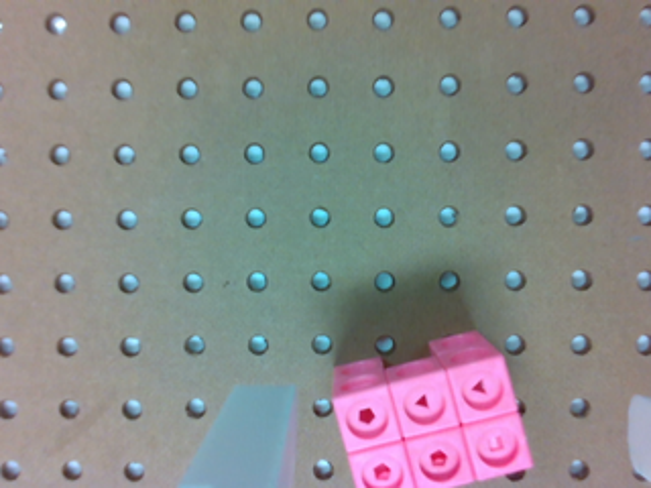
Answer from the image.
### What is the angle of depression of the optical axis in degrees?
Approx. 86 degrees.

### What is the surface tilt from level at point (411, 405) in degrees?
Approx. 14 degrees.

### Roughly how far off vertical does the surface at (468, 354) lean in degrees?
Approx. 0 degrees.

